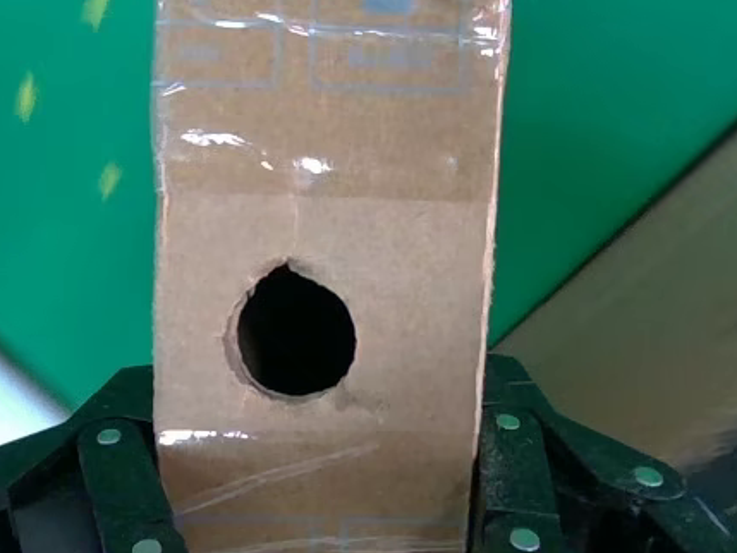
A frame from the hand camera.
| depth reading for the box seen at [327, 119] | 4.3 inches |
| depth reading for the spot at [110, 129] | 13.9 inches |
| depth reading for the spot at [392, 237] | 4.4 inches |
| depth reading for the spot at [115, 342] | 15.2 inches |
